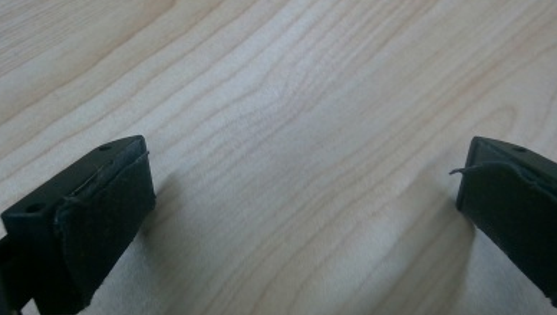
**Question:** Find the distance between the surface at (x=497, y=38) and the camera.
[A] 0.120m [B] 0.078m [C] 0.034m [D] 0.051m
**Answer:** [A] 0.120m

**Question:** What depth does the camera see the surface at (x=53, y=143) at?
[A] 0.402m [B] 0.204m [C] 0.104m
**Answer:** [C] 0.104m

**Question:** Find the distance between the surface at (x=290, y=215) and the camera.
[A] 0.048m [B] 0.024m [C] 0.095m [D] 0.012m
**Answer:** [C] 0.095m

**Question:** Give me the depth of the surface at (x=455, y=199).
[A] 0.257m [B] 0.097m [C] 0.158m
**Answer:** [B] 0.097m

